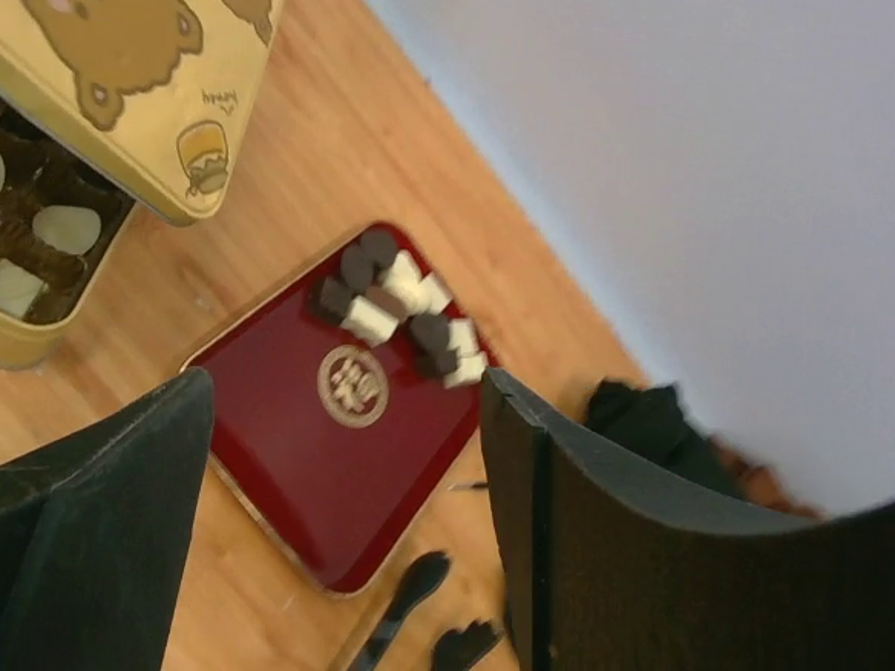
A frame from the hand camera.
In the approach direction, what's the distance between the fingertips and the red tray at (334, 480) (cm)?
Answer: 9.9cm
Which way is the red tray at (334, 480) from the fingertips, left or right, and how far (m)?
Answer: 0.017m left
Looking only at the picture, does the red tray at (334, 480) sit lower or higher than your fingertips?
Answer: lower
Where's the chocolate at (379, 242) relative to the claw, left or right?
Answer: right
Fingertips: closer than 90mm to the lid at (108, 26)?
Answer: no
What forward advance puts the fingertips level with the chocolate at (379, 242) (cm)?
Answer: 26.8cm
